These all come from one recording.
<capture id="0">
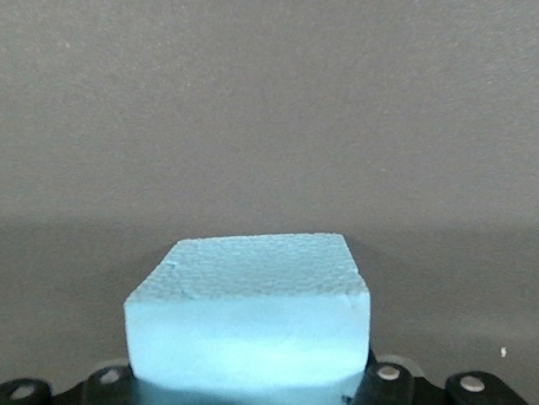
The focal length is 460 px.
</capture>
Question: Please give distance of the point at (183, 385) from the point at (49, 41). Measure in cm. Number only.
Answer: 12.5

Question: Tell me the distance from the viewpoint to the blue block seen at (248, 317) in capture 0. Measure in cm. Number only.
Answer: 11.0

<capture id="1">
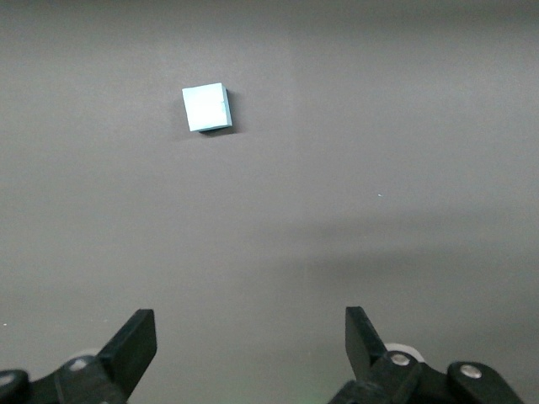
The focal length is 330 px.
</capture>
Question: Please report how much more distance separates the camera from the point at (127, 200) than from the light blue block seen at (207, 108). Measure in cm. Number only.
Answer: 8.1

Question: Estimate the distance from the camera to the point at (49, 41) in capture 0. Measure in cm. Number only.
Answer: 16.1

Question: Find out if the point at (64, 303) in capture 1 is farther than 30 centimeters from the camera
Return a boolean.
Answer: True

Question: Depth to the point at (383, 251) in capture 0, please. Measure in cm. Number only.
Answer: 16.5

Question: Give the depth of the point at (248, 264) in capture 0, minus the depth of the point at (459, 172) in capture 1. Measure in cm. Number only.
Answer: -42.5

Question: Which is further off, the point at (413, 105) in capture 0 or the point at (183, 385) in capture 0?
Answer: point at (413, 105) in capture 0

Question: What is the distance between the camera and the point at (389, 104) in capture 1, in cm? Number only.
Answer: 53.9

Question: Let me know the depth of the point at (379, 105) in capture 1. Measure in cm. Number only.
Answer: 53.9

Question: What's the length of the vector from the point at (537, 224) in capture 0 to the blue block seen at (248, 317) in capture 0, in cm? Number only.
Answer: 11.5

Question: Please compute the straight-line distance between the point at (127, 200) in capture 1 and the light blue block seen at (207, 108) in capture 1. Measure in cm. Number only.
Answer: 22.1

